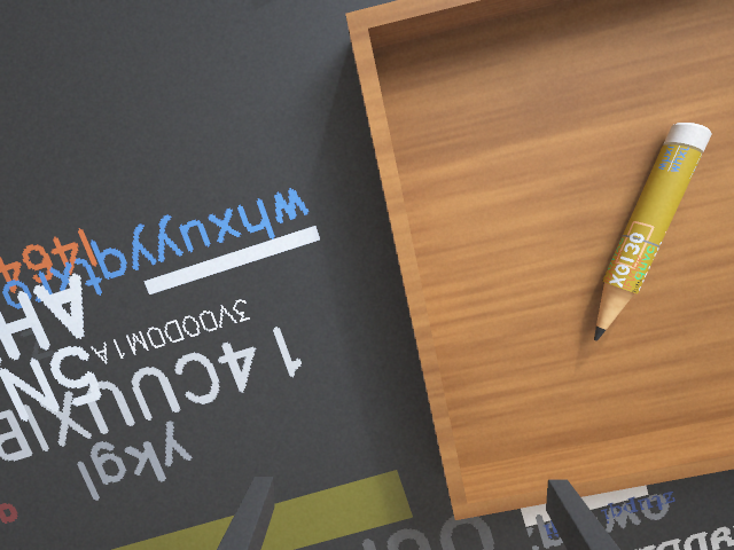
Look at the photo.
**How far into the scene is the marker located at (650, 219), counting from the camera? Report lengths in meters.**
I'd estimate 0.170 m.

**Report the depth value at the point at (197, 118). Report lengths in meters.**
It's 0.182 m away.

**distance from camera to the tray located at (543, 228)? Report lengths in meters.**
Around 0.183 m.

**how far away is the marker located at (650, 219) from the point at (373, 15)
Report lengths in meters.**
Close to 0.122 m.

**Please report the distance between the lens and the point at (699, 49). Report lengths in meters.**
Looks like 0.171 m.

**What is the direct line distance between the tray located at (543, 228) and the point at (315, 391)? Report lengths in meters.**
They're about 0.117 m apart.

